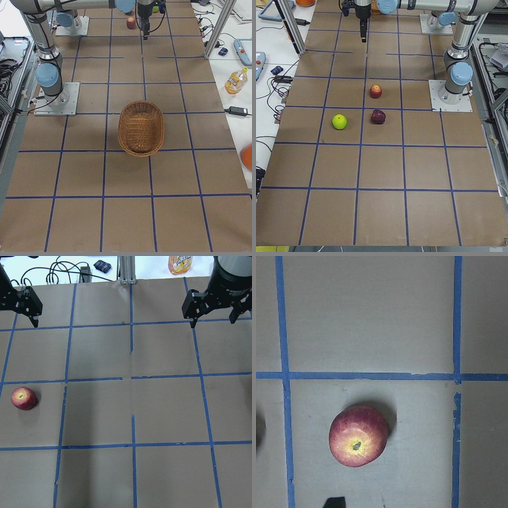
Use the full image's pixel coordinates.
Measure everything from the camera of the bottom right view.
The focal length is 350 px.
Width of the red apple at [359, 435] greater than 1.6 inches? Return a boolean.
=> True
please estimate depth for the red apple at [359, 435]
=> 16.6 inches.
